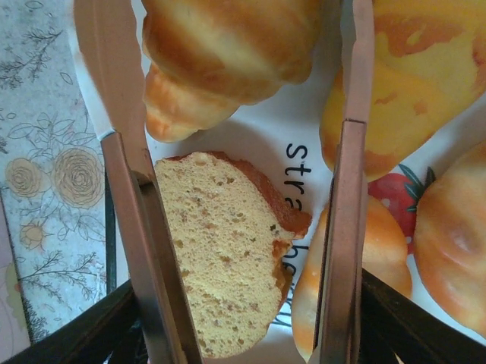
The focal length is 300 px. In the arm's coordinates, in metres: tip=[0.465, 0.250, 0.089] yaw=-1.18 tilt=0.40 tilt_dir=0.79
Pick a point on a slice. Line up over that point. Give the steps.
Slice: at (220, 258)
Spot straight below the gripper: (265, 239)
Error right in the image ≈ -0.023 m
Error up in the image ≈ -0.011 m
Image right, in the arm's axes = (cos(yaw), sin(yaw)) = (cos(-1.18), sin(-1.18)) = (0.381, -0.925)
Image up, in the arm's axes = (-sin(yaw), cos(yaw)) = (0.925, 0.381)
Move = error right * image right + error up * image up = -0.023 * (0.381, -0.925) + (-0.011) * (0.925, 0.381) = (-0.019, 0.017) m
Goal = tip + move = (0.465, 0.250) + (-0.019, 0.017) = (0.446, 0.267) m
Distance to move = sqrt((-0.019)^2 + 0.017^2) = 0.025 m
Lined up already (within 0.02 m)? 0.025 >= 0.02, so no
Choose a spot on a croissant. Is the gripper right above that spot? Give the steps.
Croissant: at (220, 53)
Spot straight below the gripper: (265, 239)
Error right in the image ≈ -0.013 m
Error up in the image ≈ 0.080 m
Image right, in the arm's axes = (cos(yaw), sin(yaw)) = (cos(-1.18), sin(-1.18)) = (0.381, -0.925)
Image up, in the arm's axes = (-sin(yaw), cos(yaw)) = (0.925, 0.381)
Move = error right * image right + error up * image up = -0.013 * (0.381, -0.925) + 0.080 * (0.925, 0.381) = (0.069, 0.043) m
Goal = tip + move = (0.465, 0.250) + (0.069, 0.043) = (0.534, 0.293) m
Distance to move = sqrt(0.069^2 + 0.043^2) = 0.081 m
Lined up (within 0.02 m)? 0.081 >= 0.02, so no
